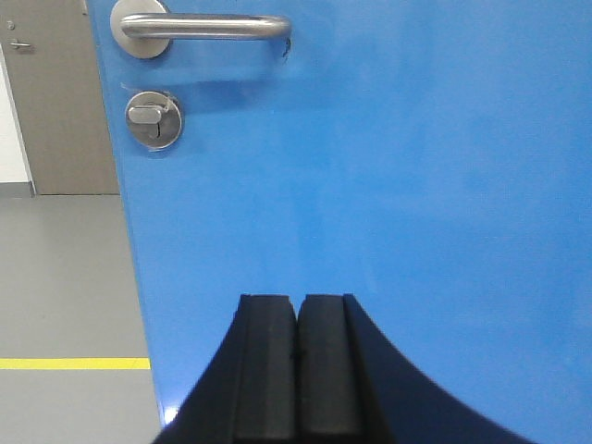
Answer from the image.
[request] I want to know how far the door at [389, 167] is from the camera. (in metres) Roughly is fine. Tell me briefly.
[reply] The door at [389, 167] has a depth from the camera of 0.44 metres.
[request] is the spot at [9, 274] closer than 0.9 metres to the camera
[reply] no
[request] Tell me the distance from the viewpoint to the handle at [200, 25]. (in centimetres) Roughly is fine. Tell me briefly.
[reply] The estimated depth of the handle at [200, 25] from the camera is 34 centimetres.
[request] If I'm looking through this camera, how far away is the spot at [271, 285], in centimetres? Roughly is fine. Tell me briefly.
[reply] The camera is separated from the spot at [271, 285] by 49 centimetres.
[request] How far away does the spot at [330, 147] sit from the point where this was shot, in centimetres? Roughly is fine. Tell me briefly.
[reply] The spot at [330, 147] sits 43 centimetres from the camera.
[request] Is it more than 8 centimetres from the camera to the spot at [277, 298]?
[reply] yes
